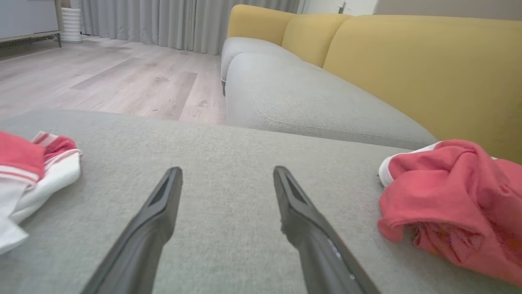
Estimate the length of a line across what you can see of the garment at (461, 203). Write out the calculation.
True size ~ 9.5 cm
Opposite edges: (444, 258), (480, 147)
Size in the image = sqrt((480 - 444)**2 + (258 - 147)**2) = 117 px
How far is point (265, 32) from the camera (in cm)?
251.8
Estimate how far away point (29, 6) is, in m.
1.838
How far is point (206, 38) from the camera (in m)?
3.338
